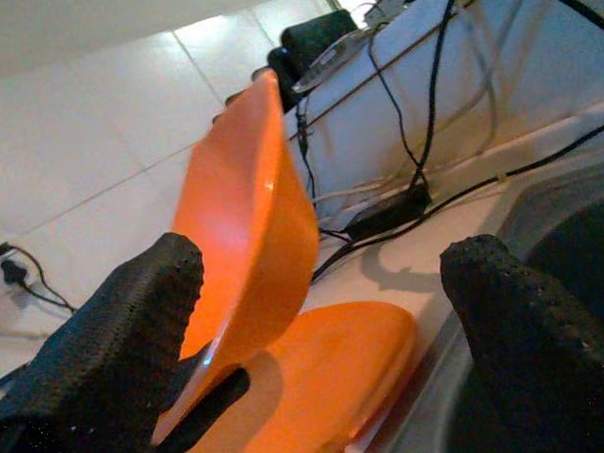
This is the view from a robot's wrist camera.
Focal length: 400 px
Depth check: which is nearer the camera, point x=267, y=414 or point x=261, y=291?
Point x=261, y=291
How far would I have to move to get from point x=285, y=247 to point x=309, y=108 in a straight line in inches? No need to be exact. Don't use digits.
Twenty inches
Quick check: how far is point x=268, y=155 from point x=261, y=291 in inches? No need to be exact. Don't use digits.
Two inches
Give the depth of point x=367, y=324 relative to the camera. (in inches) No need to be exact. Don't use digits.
Fourteen inches
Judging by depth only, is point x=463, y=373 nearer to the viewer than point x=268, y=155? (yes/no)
No
